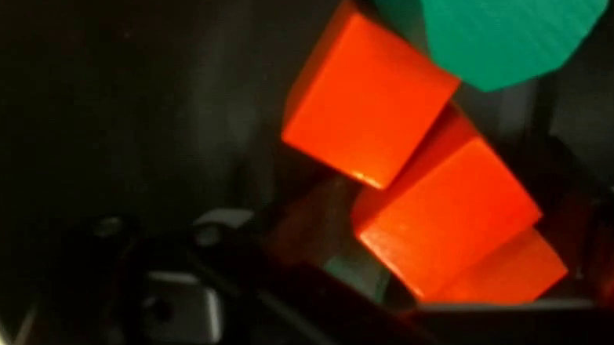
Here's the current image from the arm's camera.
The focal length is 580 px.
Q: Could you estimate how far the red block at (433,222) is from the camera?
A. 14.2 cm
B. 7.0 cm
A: A
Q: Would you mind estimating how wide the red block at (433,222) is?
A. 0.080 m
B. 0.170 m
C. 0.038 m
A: C
